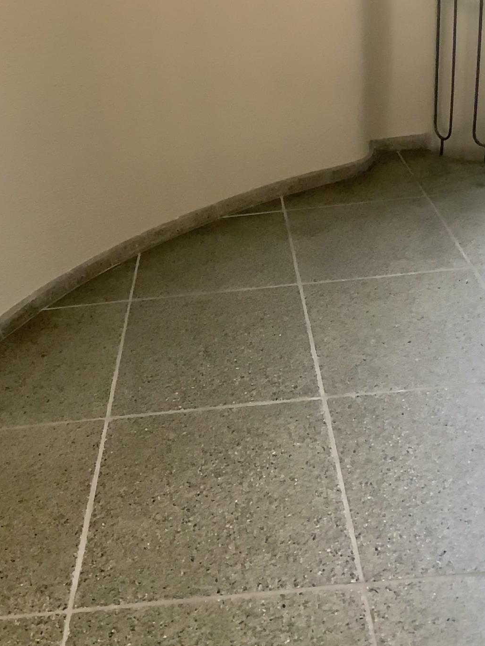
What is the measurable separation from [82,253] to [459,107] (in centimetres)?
221

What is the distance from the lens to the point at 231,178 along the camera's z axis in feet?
11.7

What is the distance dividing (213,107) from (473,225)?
1.26m

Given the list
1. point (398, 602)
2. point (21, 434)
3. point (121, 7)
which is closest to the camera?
point (398, 602)

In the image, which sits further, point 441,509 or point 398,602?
point 441,509

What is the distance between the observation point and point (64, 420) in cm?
237

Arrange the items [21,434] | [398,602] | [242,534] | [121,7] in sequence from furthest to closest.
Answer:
1. [121,7]
2. [21,434]
3. [242,534]
4. [398,602]

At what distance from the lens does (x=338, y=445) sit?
85.0 inches

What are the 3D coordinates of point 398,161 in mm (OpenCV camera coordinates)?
(846, -877, 4042)

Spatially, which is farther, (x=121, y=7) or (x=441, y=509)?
(x=121, y=7)

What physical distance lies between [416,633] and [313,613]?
224 mm

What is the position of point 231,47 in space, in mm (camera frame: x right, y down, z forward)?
(-48, -1218, 3281)

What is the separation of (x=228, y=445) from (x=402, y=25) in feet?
8.49

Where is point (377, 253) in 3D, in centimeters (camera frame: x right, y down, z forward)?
(56, -29, 312)

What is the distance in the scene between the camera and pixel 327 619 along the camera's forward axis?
1.68 metres

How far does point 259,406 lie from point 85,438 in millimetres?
535

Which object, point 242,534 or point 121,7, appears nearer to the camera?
point 242,534

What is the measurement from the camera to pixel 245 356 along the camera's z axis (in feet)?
8.47

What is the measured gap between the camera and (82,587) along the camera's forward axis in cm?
182

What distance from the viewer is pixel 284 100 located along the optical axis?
11.6 feet

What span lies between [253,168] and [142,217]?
0.64 m

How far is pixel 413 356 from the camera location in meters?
2.48

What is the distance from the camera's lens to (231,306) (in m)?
2.87
